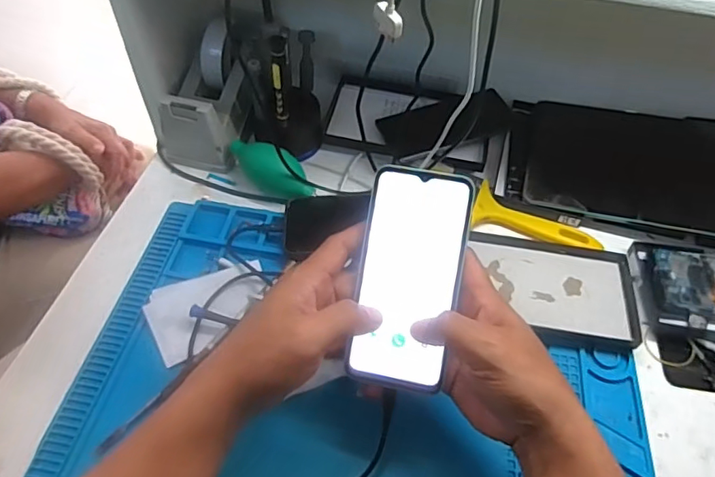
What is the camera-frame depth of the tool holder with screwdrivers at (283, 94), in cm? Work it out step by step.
Edges: (300, 31), (300, 161)
Actual size across the view ~ 14.3 cm
Apparent size = 161 - 31 = 130 px
Focal length ~ 530 px
Distance = focal length * actual size / apparent size = 530 * 14.3 / 130 = 58.3 cm
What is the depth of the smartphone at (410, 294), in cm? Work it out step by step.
Edges: (425, 170), (389, 388)
Actual size across the view ~ 16.7 cm
Apparent size = sqrt((425 - 389)**2 + (388 - 170)**2) = 221 px
Distance = focal length * actual size / apparent size = 530 * 16.7 / 221 = 40.0 cm
